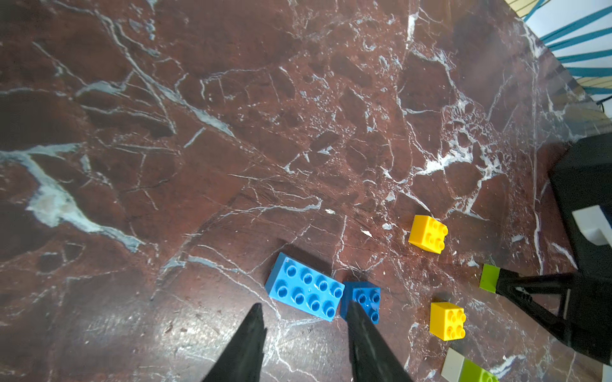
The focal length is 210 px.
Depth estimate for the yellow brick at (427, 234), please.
9.3 inches.

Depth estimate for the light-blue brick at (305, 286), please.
7.1 inches.

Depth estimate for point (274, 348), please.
7.4 inches.

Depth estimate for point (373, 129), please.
9.4 inches.

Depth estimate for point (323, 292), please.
7.3 inches.

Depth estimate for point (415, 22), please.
10.6 inches.

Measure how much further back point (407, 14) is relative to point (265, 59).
2.7 inches.

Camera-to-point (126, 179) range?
6.0 inches.

